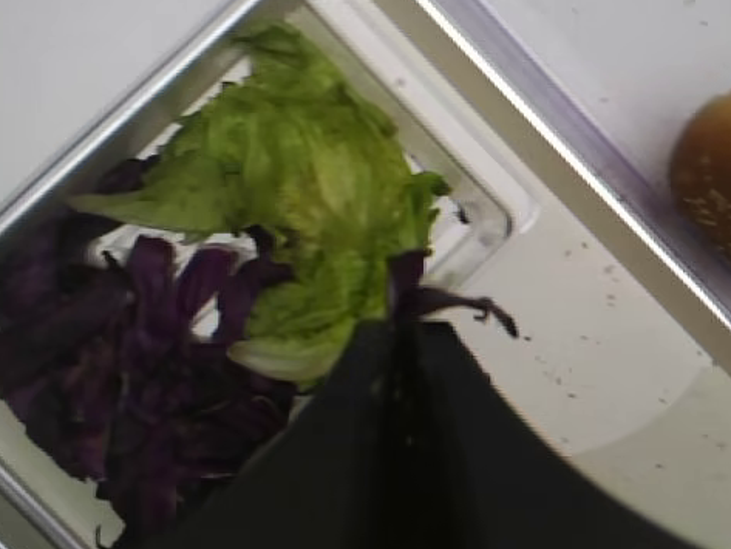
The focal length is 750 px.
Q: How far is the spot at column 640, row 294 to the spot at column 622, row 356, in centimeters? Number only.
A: 2.7
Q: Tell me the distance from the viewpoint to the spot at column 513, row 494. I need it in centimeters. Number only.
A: 7.2
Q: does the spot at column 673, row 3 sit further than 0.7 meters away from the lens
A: no
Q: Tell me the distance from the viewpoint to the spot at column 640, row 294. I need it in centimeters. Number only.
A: 31.8
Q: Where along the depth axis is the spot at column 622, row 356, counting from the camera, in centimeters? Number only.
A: 32.0
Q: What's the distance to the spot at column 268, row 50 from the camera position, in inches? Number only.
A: 11.7
